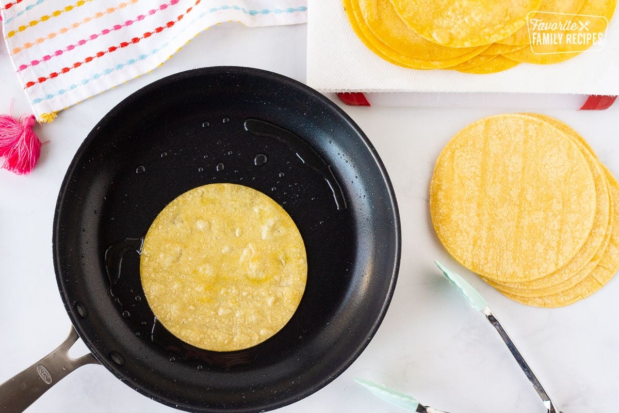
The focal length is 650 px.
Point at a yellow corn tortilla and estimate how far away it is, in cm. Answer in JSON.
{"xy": [589, 245], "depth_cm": 57.7}
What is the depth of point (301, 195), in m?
0.587
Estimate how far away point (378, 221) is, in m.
0.587
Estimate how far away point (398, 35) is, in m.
0.556
